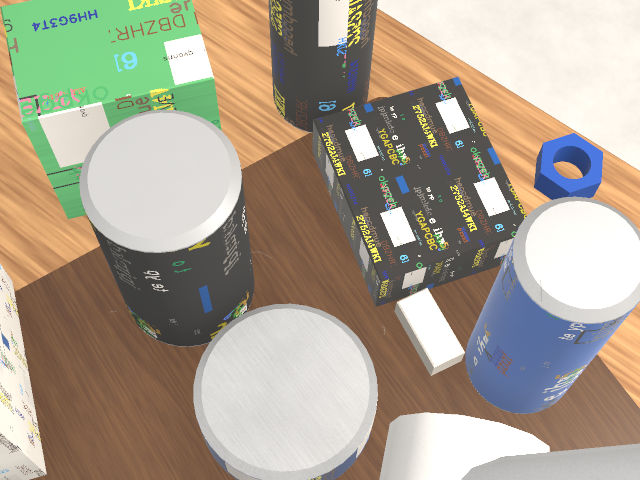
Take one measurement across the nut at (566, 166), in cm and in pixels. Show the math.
Real span ~ 3.4 cm
Edge pixels: (536, 166), (601, 166)
Apparent span = 601 - 536 = 65 px
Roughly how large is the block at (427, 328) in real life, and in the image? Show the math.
Real span ~ 3.9 cm
Edge pixels: (409, 296), (449, 366)
Apparent span = sqrt((449 - 409)**2 + (366 - 296)**2) = 81 px
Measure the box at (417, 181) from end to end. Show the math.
Real span ~ 10.1 cm
Edge pixels: (384, 98), (457, 278)
Apparent span = sqrt((457 - 384)**2 + (278 - 98)**2) = 194 px
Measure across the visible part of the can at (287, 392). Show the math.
Real span ~ 8.4 cm
Edge pixels: (193, 392), (377, 392)
Apparent span = 377 - 193 = 184 px
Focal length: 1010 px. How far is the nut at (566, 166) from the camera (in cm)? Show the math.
Depth = focal length * real span / apparent span = 1010 * 3.4 / 65 = 52.8 cm
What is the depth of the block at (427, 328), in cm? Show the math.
Depth = focal length * real span / apparent span = 1010 * 3.9 / 81 = 48.6 cm
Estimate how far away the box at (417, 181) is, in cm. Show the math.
Depth = focal length * real span / apparent span = 1010 * 10.1 / 194 = 52.6 cm
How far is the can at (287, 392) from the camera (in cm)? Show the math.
Depth = focal length * real span / apparent span = 1010 * 8.4 / 184 = 46.1 cm
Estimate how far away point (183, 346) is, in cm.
50.0
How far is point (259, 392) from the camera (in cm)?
45.9
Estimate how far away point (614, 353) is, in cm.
50.7
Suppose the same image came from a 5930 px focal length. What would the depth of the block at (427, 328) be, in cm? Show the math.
Depth = focal length * real span / apparent span = 5930 * 3.9 / 81 = 285.5 cm
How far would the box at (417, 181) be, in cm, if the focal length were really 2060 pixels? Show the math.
Depth = focal length * real span / apparent span = 2060 * 10.1 / 194 = 107.2 cm
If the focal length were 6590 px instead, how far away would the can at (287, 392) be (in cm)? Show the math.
Depth = focal length * real span / apparent span = 6590 * 8.4 / 184 = 300.8 cm
